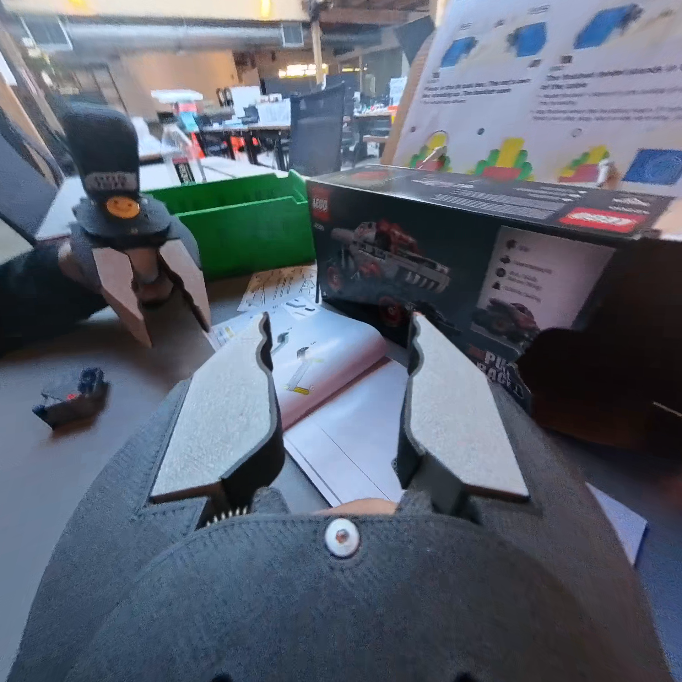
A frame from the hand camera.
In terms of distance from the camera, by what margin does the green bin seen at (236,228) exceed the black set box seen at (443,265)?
0.188 meters
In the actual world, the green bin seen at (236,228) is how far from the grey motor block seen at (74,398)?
0.270 meters
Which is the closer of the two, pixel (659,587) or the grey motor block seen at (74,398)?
pixel (659,587)
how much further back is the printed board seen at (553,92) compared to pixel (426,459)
0.186 meters
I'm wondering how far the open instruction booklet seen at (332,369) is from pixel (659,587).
0.219 meters
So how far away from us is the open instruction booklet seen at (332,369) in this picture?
0.247 meters
